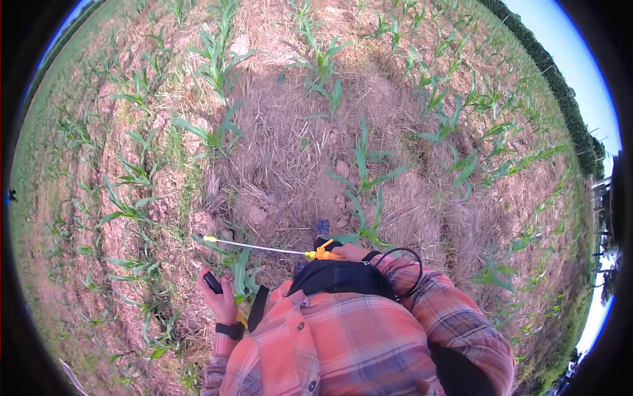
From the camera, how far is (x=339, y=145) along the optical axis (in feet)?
4.436

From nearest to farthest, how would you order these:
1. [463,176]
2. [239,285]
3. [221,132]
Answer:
1. [239,285]
2. [221,132]
3. [463,176]

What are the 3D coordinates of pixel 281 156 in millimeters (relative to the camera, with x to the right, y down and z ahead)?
(-228, -294, 1252)

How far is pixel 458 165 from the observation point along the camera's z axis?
113.3 centimetres

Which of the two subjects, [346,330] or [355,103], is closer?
[346,330]

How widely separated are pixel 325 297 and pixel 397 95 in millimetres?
1626

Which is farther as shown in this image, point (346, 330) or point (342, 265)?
point (342, 265)

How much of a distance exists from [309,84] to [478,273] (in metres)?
1.962

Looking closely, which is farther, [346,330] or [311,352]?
[346,330]

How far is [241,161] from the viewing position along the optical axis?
3.873 ft

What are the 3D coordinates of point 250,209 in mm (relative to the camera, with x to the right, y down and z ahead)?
(-382, 40, 1099)

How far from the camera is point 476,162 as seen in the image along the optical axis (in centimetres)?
110.9

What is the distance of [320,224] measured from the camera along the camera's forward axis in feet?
3.920

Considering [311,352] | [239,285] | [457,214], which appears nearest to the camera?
[311,352]

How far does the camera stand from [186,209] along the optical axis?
3.603 ft

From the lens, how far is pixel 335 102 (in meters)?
1.189

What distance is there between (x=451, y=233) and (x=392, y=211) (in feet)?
1.535

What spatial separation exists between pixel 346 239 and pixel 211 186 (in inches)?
33.00

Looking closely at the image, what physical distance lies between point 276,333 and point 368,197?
115.7cm

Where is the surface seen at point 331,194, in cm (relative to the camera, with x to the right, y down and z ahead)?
(8.7, -5.0, 127.3)

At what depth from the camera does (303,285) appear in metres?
0.373

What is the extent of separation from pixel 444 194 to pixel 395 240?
526 millimetres

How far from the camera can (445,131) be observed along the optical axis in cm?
115.7
